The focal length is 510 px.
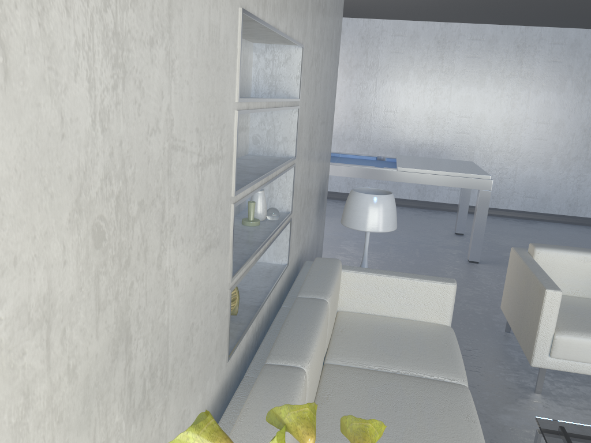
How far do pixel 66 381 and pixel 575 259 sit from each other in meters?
3.13

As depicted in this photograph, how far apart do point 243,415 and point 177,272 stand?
0.50 m

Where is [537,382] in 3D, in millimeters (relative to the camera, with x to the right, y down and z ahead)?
(1292, 860, 2739)

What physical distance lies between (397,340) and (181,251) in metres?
1.59

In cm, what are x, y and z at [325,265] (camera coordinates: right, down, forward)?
(15, 22, 254)

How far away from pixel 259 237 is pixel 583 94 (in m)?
6.27

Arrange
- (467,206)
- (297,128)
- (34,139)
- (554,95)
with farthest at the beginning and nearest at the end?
(554,95) > (467,206) > (297,128) > (34,139)

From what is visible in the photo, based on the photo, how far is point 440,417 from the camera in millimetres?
1843

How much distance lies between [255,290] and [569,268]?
2.11m

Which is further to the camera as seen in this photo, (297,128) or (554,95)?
(554,95)

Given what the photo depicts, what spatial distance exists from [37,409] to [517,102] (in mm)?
7141

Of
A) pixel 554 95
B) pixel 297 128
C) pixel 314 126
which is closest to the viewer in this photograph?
pixel 297 128

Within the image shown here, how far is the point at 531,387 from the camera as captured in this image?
2802mm

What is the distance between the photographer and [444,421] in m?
1.82

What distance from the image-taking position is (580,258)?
3099 millimetres

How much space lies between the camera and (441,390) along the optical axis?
2.02m

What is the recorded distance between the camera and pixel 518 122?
22.3ft

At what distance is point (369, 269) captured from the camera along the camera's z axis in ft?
8.96

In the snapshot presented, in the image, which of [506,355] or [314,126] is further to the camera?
[506,355]

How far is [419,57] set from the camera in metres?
6.84

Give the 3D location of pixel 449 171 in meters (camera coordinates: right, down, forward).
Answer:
(1.46, -0.47, 4.83)

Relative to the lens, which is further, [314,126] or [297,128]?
[314,126]

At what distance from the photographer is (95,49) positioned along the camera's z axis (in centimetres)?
68
